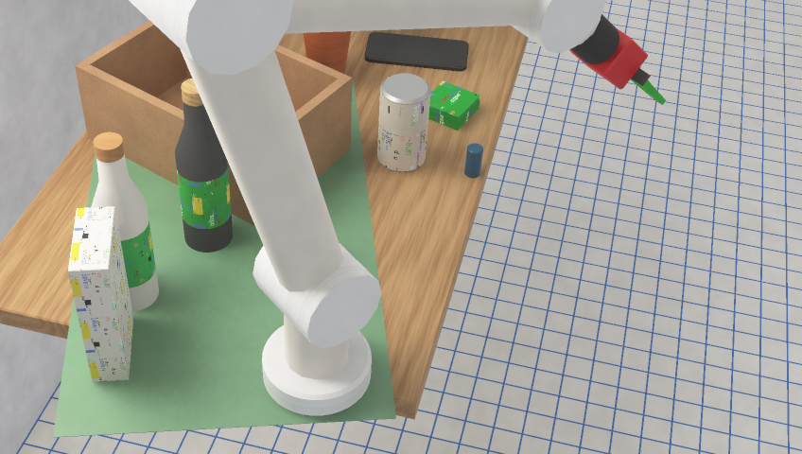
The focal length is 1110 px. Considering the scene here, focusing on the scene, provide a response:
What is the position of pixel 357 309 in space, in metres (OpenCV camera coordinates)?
(-0.045, 0.084, 1.127)

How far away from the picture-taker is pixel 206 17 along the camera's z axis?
0.79 metres

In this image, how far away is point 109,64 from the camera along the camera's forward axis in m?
1.48

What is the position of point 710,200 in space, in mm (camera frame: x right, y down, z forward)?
(761, -64, 2733)

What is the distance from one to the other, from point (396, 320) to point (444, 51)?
21.87 inches

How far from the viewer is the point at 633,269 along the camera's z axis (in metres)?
2.54

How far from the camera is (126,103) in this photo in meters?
1.43

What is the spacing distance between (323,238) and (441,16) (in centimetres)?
23.5

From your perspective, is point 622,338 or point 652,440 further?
point 622,338

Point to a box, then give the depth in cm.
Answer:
(452,105), 158.3 cm

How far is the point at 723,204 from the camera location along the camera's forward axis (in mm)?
2725

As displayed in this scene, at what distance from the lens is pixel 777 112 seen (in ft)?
9.90

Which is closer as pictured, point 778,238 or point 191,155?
point 191,155

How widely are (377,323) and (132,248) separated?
294 millimetres

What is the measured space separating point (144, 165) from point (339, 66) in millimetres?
326

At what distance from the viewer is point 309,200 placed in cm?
100.6

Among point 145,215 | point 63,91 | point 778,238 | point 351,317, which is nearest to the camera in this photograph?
point 351,317

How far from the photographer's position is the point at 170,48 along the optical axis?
5.172ft
